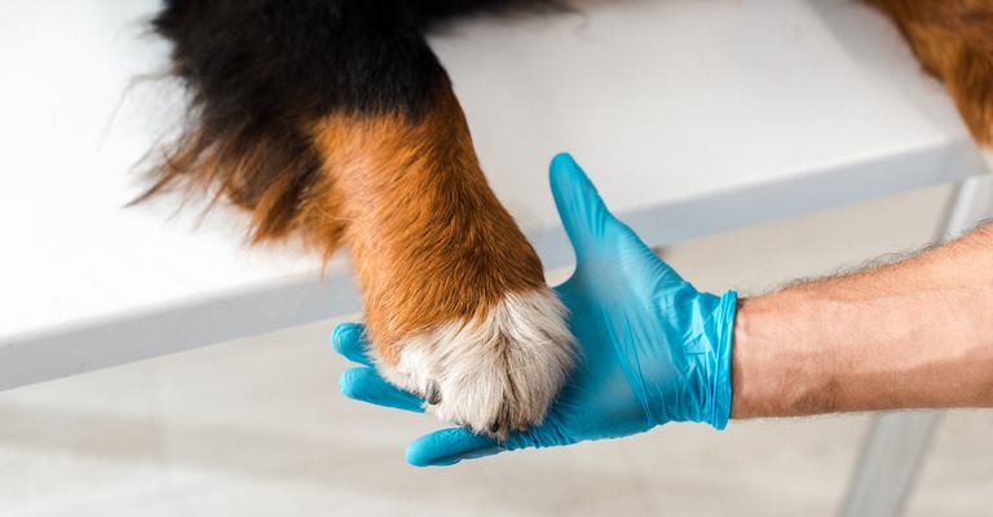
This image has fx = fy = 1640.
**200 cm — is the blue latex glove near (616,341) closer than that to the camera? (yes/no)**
yes

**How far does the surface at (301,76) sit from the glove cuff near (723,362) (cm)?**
The straight-line distance between the glove cuff near (723,362) and the surface at (301,76) is 28.1 cm.

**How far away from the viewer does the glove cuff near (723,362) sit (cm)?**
The glove cuff near (723,362) is at a depth of 87.3 cm.

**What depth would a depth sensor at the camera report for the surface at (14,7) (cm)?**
The camera sees the surface at (14,7) at a depth of 96.9 cm.

